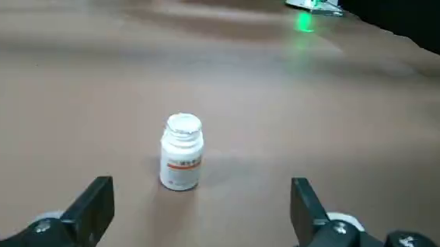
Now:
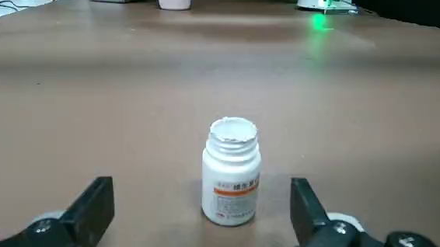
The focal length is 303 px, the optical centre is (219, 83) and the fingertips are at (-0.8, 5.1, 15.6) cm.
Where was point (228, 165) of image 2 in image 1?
[178, 148]
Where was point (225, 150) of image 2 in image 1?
[176, 137]
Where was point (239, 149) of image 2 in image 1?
[185, 137]
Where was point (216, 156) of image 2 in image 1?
[170, 142]
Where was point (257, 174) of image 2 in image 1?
[199, 156]
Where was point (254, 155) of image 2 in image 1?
[197, 143]
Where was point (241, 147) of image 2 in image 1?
[187, 136]
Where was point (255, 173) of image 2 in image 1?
[197, 155]
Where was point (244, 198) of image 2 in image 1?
[188, 172]
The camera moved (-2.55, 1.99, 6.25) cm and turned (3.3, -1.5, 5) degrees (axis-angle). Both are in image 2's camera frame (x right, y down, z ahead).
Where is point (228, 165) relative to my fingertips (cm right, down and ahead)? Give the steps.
Match in image 1: (178, 148)
Lens distortion: small
With the camera's turn undone = (178, 148) rotated by (-3.3, 1.5, -5) degrees = (192, 169)
Shift in x = 192 - 228 = -36 px
Pixels from centre = 192 - 219 = -27 px
Depth = (focal length * move right - pixels from centre * move ahead) / shift = (303 * (-2.55) - (-27) * 6.25) / (-36) = (-772.65 - (-168.75)) / (-36) = -603.9 / (-36) = 16.8 cm
Right of the camera = (x - centre x) * depth / focal length = (228 - 219) * 16.8 / 303 = 0.5 cm
Down from the camera = (y - centre y) * depth / focal length = (165 - 83) * 16.8 / 303 = 4.5 cm
Offset = (right, down, depth) - fingertips = (0.5, 4.5, 16.8) - (-0.8, 5.1, 15.6) = (1.3, -0.6, 1.2) cm
Would closing now pinch that exact spot? maybe
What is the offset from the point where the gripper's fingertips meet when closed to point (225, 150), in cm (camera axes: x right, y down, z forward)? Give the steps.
Match in image 1: (176, 137)
Lens distortion: small
With the camera's turn undone = (176, 137) rotated by (-3.3, 1.5, -5) degrees = (189, 158)
Shift in x = 189 - 225 = -36 px
Pixels from centre = 189 - 219 = -30 px
Depth = (focal length * move right - pixels from centre * move ahead) / shift = (303 * (-2.55) - (-30) * 6.25) / (-36) = (-772.65 - (-187.5)) / (-36) = -585.15 / (-36) = 16.3 cm
Right of the camera = (x - centre x) * depth / focal length = (225 - 219) * 16.3 / 303 = 0.3 cm
Down from the camera = (y - centre y) * depth / focal length = (150 - 83) * 16.3 / 303 = 3.6 cm
Offset = (right, down, depth) - fingertips = (0.3, 3.6, 16.3) - (-0.8, 5.1, 15.6) = (1.1, -1.5, 0.7) cm
Would closing now pinch that exact spot? maybe
